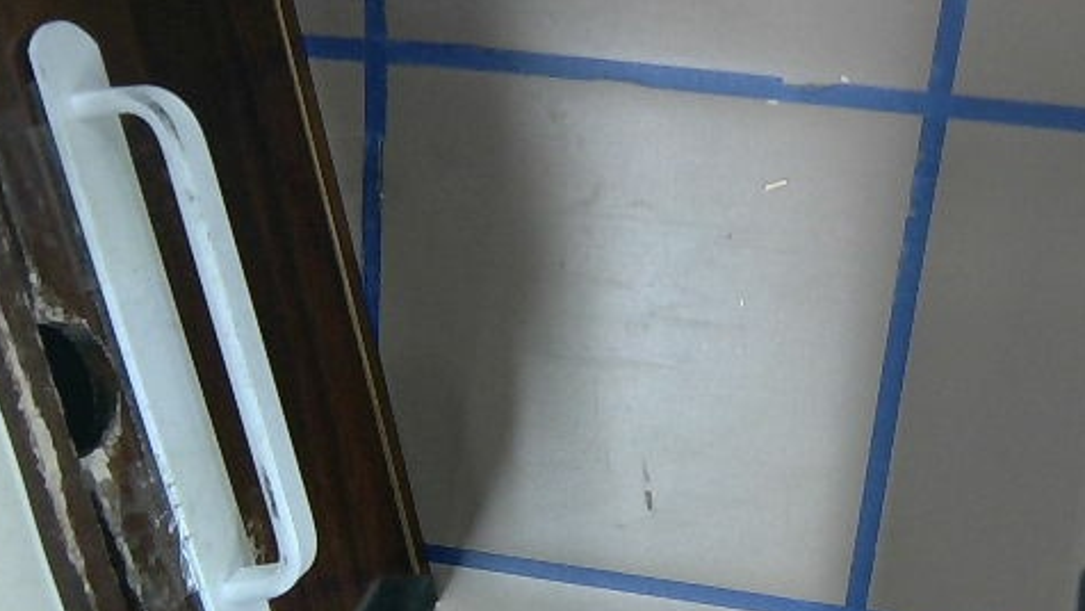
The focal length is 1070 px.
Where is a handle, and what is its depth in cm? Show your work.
Location: (235, 587)
Edges: (113, 86), (270, 596)
Size in pixels = √((270 - 113)² + (596 - 86)²) = 534 px
Real size ≈ 16.2 cm
Depth = focal length × real size / size in pixels = 1070 × 16.2 / 534 = 32.5 cm
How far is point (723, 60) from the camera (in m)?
0.437
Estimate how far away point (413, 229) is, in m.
0.473
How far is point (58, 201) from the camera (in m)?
0.301
